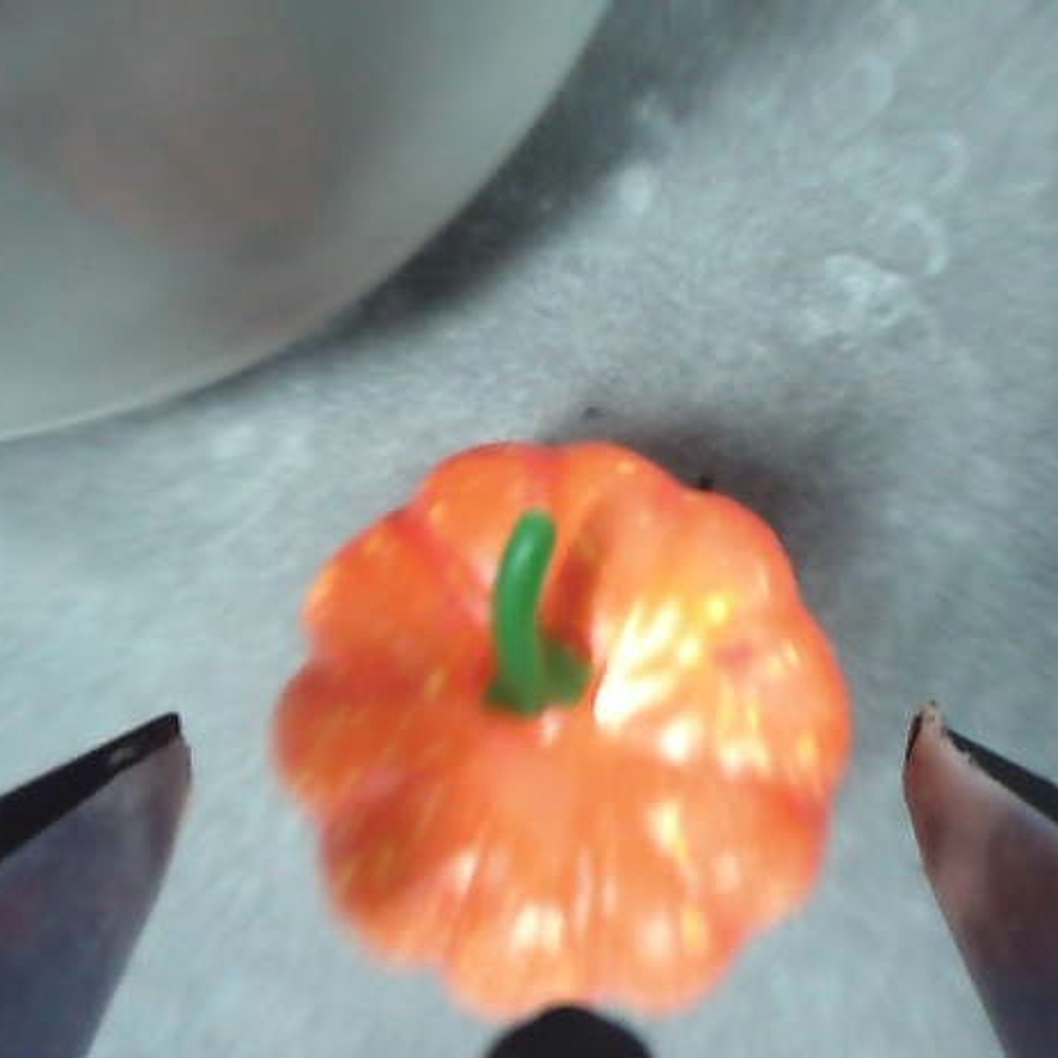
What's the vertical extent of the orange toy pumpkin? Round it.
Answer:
The orange toy pumpkin stands 7 centimeters high.
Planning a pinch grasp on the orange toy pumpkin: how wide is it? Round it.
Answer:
The physical width of the orange toy pumpkin comes out to 8 centimeters.
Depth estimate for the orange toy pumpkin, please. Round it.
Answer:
From the lens, the orange toy pumpkin is about 13 centimeters away.
